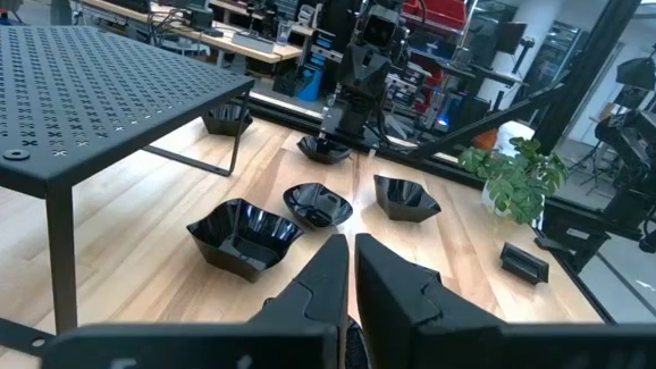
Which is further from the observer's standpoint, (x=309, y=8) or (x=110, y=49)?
(x=309, y=8)

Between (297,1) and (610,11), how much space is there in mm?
3940

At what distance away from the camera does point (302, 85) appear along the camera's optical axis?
2.200 m

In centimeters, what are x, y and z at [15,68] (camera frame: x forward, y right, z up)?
(25.3, -22.2, 8.2)

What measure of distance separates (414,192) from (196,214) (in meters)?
0.309

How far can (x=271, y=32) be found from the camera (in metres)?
2.293

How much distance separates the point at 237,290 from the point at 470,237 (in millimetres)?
372

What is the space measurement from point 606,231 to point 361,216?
0.592 metres

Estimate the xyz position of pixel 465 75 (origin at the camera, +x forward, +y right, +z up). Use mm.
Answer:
(3778, 1402, 1109)

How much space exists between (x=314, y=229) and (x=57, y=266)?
11.11 inches

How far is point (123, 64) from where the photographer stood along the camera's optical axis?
1.096 feet

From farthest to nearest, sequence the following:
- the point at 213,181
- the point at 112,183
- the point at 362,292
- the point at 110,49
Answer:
the point at 213,181
the point at 112,183
the point at 110,49
the point at 362,292

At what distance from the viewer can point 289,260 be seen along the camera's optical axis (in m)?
0.376

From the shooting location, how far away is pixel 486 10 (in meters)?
3.768

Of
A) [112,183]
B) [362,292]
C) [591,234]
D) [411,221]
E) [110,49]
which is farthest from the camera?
[591,234]

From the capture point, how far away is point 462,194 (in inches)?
27.65

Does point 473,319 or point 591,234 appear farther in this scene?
point 591,234

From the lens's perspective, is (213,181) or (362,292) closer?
(362,292)

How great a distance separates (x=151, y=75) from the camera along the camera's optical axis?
32.9 centimetres

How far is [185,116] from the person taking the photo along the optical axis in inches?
11.24

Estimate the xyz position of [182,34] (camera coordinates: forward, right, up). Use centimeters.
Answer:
(180.2, -72.4, 74.2)

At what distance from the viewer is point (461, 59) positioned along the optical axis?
12.717 ft

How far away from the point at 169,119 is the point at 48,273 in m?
0.153
